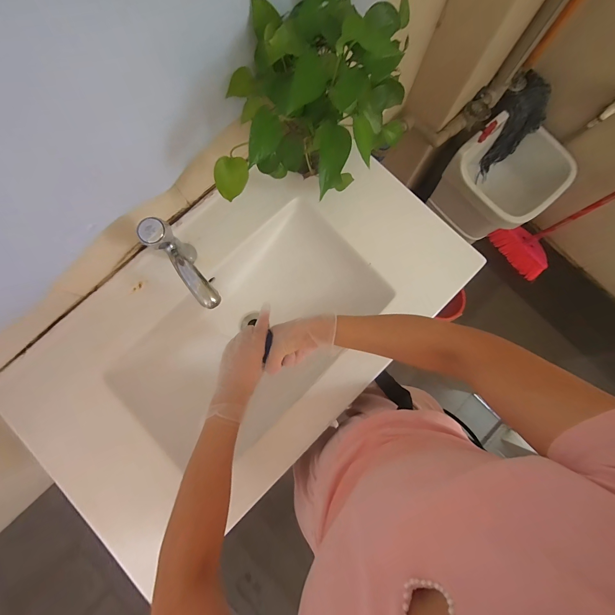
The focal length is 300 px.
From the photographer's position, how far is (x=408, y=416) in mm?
434

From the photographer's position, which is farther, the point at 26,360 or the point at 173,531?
the point at 26,360

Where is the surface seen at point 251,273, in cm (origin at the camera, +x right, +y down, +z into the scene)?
(-11.9, -7.2, 63.1)

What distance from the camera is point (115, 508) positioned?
50.2 cm

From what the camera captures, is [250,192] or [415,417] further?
[250,192]

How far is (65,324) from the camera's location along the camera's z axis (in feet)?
1.72

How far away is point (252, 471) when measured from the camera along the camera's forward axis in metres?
0.49

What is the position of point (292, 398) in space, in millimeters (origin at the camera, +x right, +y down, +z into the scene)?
(-34, 205, 676)

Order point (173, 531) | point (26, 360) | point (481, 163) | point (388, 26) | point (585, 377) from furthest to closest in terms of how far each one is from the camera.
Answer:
point (585, 377)
point (481, 163)
point (26, 360)
point (388, 26)
point (173, 531)

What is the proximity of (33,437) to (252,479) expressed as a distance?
1.213 ft

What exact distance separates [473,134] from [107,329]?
1.21m

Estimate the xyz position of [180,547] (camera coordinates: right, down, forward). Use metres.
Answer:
(-0.126, 0.238, 0.297)

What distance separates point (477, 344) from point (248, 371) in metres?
0.31

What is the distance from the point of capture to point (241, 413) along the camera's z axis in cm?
43.0

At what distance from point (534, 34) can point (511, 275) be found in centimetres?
94.8

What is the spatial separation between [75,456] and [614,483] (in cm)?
66.9

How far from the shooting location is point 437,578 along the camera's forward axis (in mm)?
181

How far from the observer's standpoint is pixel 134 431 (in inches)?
20.49

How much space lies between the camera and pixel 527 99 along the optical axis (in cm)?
103.2

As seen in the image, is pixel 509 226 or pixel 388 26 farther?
pixel 509 226

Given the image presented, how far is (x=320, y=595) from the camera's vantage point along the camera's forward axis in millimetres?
218

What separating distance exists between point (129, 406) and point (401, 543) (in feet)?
1.60

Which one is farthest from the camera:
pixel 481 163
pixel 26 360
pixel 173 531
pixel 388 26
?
pixel 481 163
